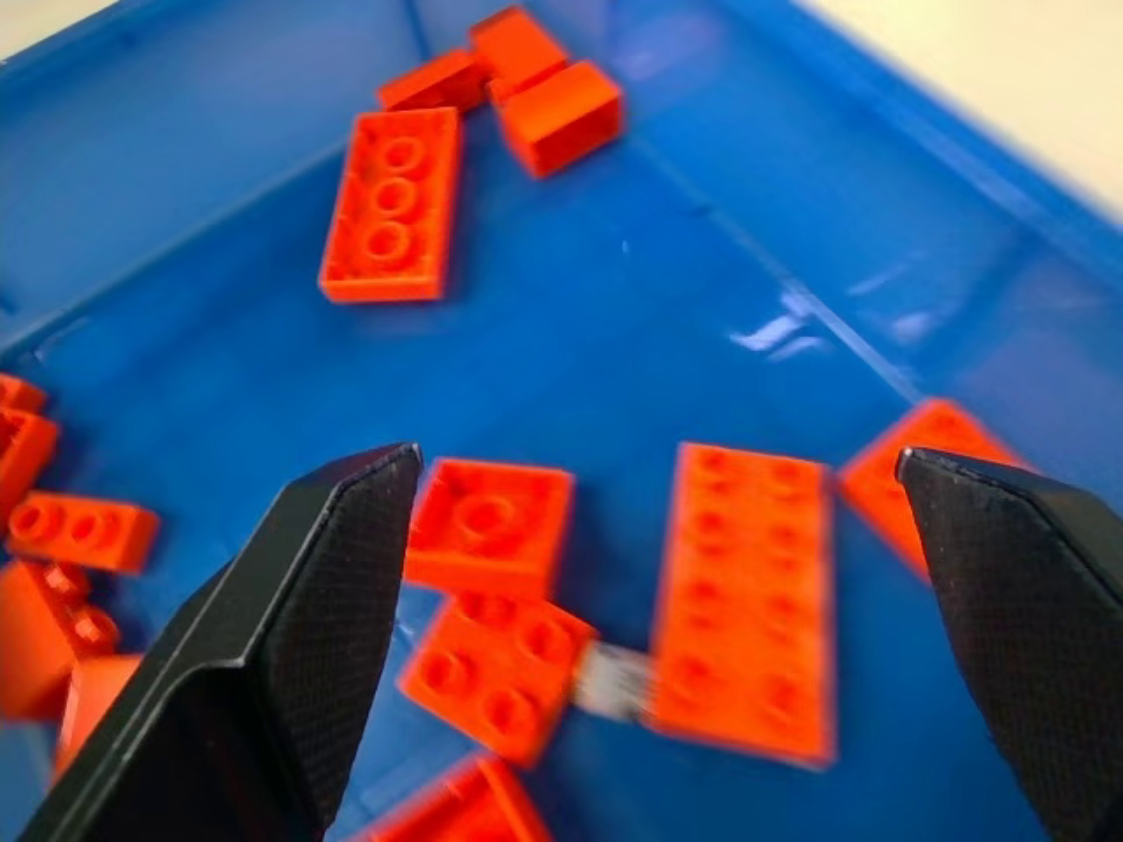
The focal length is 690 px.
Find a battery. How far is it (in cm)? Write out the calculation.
Pixel: (613, 681)
Opposite edges: (607, 717), (621, 648)
Span in pixels = sqrt((621 - 607)^2 + (717 - 648)^2) = 70 px
Physical span ≈ 1.4 cm
Depth = focal length * physical span / span in pixels = 690 * 1.4 / 70 = 13.8 cm
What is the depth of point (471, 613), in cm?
14.4
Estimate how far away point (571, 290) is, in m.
0.186
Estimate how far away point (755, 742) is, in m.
0.125
